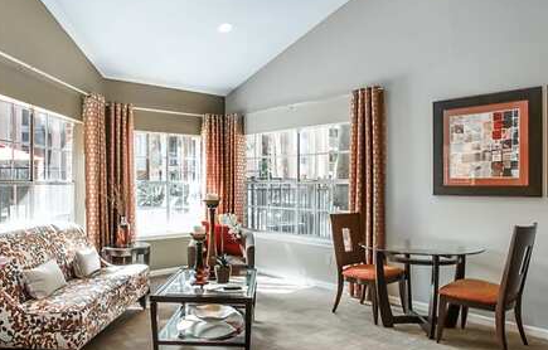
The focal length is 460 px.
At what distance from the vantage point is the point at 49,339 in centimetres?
285

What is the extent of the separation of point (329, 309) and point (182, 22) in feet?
10.9

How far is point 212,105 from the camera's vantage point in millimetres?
6661

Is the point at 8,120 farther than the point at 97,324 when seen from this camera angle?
Yes

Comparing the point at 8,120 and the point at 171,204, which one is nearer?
the point at 8,120

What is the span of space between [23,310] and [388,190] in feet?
11.6

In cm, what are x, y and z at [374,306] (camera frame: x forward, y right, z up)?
(405, 88, -117)

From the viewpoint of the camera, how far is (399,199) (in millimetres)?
4737

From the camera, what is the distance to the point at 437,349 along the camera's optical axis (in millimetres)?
3502

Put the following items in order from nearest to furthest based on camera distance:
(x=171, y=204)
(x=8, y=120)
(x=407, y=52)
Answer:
(x=8, y=120)
(x=407, y=52)
(x=171, y=204)

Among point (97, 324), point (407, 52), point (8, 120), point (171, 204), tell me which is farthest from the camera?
point (171, 204)

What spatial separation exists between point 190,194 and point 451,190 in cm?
351

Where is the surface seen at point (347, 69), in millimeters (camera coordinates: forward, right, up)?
(5198, 791, 1151)

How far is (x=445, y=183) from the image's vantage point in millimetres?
4382

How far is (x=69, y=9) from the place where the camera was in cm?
435

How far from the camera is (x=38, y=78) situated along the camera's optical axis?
417 centimetres

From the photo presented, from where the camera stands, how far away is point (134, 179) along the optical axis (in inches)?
222

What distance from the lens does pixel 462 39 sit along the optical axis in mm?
4296

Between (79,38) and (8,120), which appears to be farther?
(79,38)

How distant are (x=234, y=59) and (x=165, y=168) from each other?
5.66ft

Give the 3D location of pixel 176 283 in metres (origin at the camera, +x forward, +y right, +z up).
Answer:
(3.59, -0.79, -0.88)

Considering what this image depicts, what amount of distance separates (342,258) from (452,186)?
121 centimetres

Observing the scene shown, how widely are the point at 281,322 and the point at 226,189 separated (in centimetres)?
278
